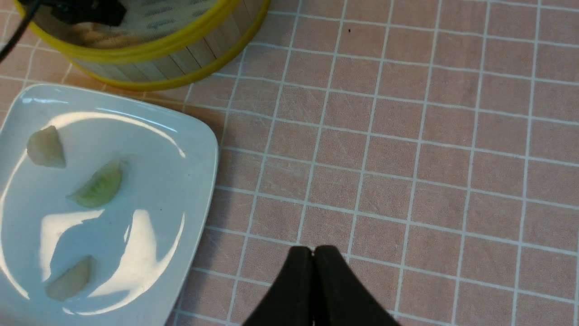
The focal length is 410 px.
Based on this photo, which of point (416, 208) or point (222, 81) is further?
point (222, 81)

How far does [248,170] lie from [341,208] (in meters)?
0.098

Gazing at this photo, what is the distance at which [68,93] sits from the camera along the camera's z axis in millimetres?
423

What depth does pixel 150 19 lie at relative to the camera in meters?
0.428

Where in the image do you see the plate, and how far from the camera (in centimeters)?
(181,149), 41.0 centimeters

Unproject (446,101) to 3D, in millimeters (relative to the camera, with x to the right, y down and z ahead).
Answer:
(143, -67, 397)

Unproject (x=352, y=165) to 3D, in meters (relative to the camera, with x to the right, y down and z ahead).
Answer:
(0.052, -0.004, 0.392)

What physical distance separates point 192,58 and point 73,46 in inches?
4.13

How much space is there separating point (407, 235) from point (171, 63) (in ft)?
0.899

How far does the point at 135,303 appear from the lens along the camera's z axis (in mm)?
380

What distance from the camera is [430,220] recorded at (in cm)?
37.1

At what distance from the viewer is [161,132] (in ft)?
1.368

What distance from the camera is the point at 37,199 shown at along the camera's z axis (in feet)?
1.367

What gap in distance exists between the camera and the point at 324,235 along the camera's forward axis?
0.379 meters

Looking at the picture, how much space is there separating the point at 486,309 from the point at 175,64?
0.357m

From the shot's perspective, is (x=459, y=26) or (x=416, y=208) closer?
(x=416, y=208)

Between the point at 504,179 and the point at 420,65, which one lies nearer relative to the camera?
the point at 504,179

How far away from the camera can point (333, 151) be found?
39.8cm
